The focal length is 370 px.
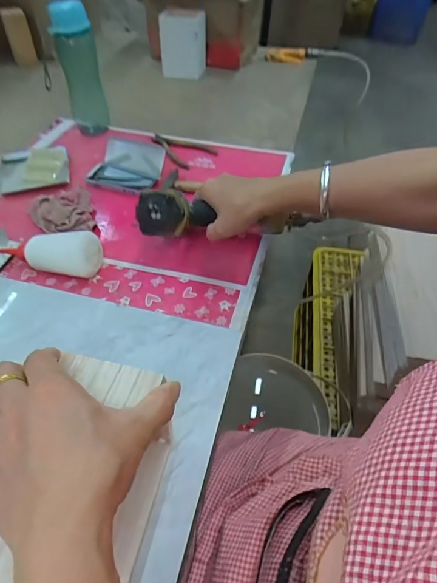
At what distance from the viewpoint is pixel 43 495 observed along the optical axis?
182 millimetres

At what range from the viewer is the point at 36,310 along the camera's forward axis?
0.49 m

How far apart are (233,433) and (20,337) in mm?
303

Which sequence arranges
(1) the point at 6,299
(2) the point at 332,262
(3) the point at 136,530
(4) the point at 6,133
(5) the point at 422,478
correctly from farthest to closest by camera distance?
(2) the point at 332,262
(4) the point at 6,133
(1) the point at 6,299
(3) the point at 136,530
(5) the point at 422,478

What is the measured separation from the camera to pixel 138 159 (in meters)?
0.75

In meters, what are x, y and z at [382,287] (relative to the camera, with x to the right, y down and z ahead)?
(0.289, -0.007, 0.661)

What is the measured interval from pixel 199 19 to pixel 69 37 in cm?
48.7

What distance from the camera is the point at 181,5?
1.02 metres

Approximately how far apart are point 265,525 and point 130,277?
1.189 feet

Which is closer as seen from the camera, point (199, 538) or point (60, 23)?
point (199, 538)

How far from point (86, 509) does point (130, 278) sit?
1.300 feet

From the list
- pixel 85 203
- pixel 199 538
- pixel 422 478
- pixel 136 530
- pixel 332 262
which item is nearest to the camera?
pixel 422 478

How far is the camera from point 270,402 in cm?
85.3

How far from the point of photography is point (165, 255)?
600mm

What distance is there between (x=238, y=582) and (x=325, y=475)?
117 mm

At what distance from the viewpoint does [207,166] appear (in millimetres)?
780

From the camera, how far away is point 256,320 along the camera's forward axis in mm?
1391

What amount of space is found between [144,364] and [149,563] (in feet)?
0.62

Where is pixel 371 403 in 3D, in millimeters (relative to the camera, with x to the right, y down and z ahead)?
(253, 185, 617)

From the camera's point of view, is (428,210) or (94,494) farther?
(428,210)

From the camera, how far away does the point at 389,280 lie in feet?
2.03

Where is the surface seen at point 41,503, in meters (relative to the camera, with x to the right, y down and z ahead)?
(-0.085, 0.102, 0.180)

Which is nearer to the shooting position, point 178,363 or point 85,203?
point 178,363
